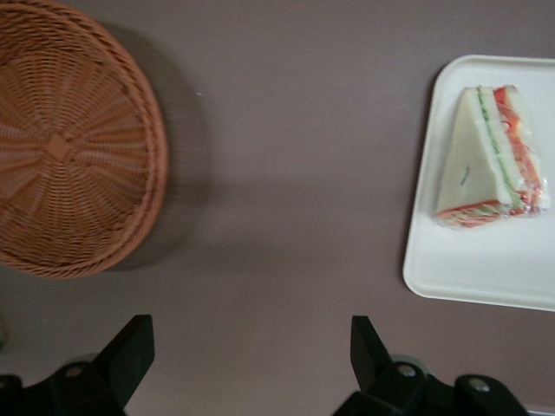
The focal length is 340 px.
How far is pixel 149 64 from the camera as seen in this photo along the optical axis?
37.5 cm

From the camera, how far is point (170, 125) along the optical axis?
0.388 meters

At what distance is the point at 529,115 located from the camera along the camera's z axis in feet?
1.155

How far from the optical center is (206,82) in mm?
374

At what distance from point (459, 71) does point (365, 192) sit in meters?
0.157

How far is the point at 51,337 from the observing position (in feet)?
1.560

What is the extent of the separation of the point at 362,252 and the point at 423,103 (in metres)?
0.179

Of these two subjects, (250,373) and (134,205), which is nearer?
(134,205)

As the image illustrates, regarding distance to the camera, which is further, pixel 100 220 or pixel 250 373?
pixel 250 373

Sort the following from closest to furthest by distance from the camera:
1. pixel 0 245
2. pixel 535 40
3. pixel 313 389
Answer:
pixel 535 40
pixel 0 245
pixel 313 389

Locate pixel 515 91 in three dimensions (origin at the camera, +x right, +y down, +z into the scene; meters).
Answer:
(0.236, -0.121, 0.334)

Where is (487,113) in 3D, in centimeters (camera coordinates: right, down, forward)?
(19.9, -9.4, 32.0)

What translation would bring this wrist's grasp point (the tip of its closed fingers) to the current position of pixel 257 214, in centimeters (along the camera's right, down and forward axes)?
(-1.4, -5.0, 24.1)

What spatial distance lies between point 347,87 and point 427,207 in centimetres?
16.1

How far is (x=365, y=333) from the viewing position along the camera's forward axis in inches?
5.02

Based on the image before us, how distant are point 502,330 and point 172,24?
0.525 meters

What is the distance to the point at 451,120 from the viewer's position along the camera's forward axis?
35.7 centimetres

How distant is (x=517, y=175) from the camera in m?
0.274

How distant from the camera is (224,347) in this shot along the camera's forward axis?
452 mm

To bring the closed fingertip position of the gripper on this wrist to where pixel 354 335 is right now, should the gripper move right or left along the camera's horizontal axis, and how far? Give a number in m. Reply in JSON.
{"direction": "right", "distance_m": 0.043}

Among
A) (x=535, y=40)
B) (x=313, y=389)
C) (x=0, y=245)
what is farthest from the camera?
(x=313, y=389)

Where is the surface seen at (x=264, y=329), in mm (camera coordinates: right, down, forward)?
(-20, 154, 440)

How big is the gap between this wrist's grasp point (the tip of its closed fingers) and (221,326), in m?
0.305

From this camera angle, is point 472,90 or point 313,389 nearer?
point 472,90

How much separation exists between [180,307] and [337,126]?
303 millimetres

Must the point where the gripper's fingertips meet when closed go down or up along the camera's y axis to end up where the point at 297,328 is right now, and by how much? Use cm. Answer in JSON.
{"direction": "down", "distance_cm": 9.9}

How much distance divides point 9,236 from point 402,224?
0.470 meters
